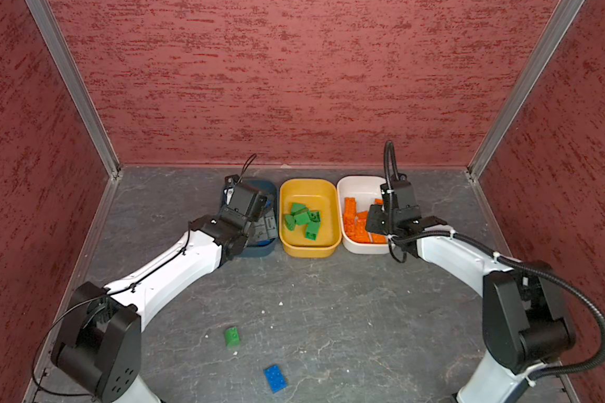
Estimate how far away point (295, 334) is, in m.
0.898
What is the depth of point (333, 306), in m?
0.941
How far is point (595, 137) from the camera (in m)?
0.807
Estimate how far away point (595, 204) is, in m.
0.802
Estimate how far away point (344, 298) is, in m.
0.956
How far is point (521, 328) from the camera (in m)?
0.489
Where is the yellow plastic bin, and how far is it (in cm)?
(320, 196), 113.7 cm
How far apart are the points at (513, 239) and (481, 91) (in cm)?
43.2
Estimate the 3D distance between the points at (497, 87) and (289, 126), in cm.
58.1
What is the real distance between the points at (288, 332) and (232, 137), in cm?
60.6
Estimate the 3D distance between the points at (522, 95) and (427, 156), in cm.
30.7
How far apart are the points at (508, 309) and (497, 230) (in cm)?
75.7
